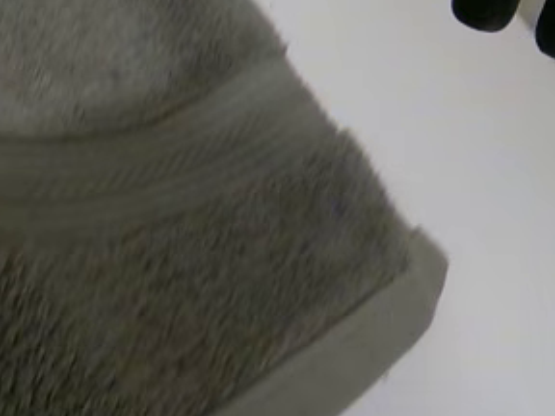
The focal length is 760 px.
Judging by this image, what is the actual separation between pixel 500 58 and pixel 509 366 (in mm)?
279

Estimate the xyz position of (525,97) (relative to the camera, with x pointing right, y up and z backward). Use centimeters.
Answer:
(16.6, 7.4, -51.2)

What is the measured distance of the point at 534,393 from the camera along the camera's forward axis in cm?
31.5

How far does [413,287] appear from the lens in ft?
0.994

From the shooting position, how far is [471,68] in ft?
1.587

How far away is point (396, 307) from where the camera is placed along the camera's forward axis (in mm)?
289

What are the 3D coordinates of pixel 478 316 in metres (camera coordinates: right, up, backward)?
(0.085, -0.046, -0.321)

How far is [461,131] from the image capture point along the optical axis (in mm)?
416

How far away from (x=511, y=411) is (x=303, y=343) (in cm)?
10.4

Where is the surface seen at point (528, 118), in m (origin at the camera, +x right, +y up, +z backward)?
(0.162, 0.058, -0.494)

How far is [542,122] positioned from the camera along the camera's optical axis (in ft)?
1.654

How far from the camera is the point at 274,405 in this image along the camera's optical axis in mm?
226

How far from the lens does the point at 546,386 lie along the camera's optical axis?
32.3cm

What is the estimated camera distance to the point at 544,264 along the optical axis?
0.384m

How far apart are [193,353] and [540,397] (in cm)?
16.9
